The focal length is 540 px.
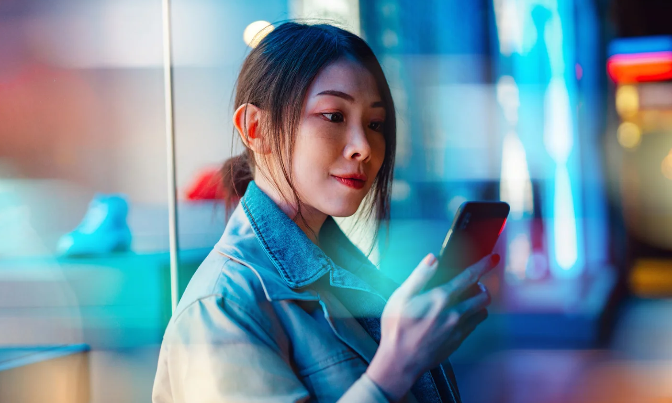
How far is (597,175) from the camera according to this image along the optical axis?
396 centimetres

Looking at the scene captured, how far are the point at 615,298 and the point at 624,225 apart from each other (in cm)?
96

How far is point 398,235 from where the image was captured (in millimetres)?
1569

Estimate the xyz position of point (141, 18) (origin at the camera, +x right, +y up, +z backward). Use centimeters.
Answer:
(-37, 35, -102)

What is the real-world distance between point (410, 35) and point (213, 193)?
972 mm

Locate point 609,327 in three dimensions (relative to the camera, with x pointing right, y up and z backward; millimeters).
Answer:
(2051, -947, -4170)

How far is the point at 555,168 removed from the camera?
319cm

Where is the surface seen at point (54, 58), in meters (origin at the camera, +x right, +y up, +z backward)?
(-0.53, 0.27, -1.01)

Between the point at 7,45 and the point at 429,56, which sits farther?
the point at 429,56

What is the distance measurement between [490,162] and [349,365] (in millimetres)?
1346

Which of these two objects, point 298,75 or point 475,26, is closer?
point 298,75

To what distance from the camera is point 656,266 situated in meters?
8.80

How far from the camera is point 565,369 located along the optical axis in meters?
3.25

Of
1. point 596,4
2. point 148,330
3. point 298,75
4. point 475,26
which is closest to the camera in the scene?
point 298,75

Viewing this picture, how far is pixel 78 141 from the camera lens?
40.3 inches

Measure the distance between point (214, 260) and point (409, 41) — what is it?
113cm

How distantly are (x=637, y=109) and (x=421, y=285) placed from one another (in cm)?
528

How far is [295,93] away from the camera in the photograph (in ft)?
2.53

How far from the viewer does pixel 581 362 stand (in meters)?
3.57

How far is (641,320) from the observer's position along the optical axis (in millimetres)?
4844

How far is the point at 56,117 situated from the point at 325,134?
57cm

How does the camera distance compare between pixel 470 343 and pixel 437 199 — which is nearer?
pixel 437 199

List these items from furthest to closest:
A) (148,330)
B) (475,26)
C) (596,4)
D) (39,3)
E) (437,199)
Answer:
(596,4) > (475,26) > (437,199) > (148,330) > (39,3)
